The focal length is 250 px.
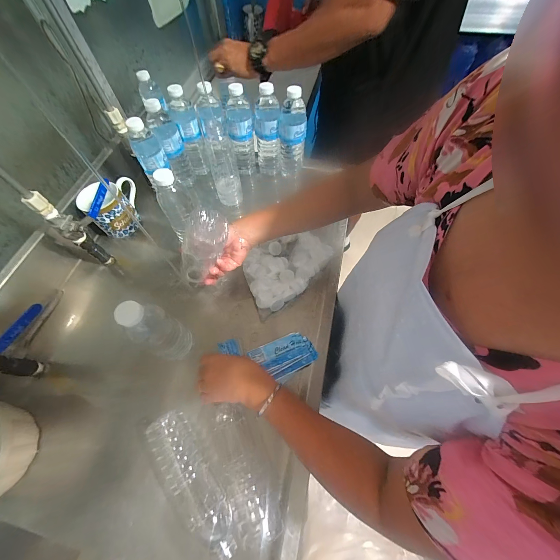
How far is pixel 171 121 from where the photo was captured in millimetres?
562

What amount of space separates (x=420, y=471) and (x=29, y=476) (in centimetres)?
58.2

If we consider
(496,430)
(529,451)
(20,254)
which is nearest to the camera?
(529,451)

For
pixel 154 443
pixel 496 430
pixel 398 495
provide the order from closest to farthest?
pixel 496 430 < pixel 398 495 < pixel 154 443

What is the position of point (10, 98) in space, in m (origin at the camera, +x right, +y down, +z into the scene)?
(-0.542, -0.365, 0.500)

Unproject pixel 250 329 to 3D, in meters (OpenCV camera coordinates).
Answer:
(-0.060, 0.100, 0.508)

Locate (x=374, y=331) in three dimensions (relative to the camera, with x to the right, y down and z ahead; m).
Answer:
(0.112, 0.061, 0.295)

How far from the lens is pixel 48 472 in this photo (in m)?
0.420

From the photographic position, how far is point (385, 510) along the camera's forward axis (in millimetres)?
257

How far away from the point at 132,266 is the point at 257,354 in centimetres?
41.0

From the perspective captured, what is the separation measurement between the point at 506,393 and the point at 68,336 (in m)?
0.732

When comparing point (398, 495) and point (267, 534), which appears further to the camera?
point (267, 534)

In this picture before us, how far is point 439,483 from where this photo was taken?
0.202 metres

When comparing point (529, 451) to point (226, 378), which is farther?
point (226, 378)

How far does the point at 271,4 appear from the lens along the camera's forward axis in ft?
2.263

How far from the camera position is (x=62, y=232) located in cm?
46.4

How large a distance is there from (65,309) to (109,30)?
67.7cm

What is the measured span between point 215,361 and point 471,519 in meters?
0.324

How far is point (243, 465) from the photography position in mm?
399

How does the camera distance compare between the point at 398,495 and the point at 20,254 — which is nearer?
the point at 398,495

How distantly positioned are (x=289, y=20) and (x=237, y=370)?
3.202 feet

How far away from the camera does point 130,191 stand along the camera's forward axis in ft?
1.998

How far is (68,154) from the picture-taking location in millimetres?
603
